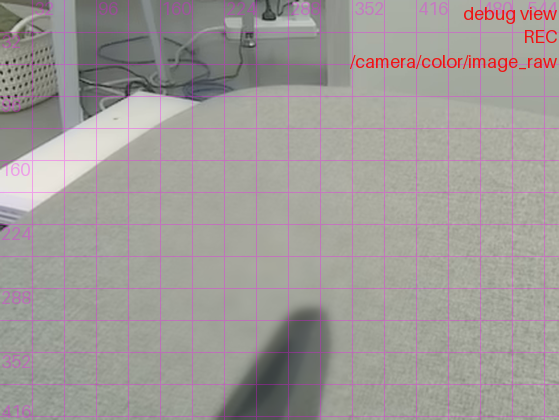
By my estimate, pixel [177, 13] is 191.7 cm from the camera.
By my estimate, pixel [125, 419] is 24.8 cm from the camera.
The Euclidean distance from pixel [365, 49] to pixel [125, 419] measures 62.5 cm.
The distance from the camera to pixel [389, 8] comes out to 75.0 cm.
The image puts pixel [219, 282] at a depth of 31.0 cm.
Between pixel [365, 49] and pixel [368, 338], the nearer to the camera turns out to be pixel [368, 338].
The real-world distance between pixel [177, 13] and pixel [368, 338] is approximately 177.4 cm.
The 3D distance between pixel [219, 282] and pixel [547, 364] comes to 15.2 cm.
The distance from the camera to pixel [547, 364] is 24.0 cm.
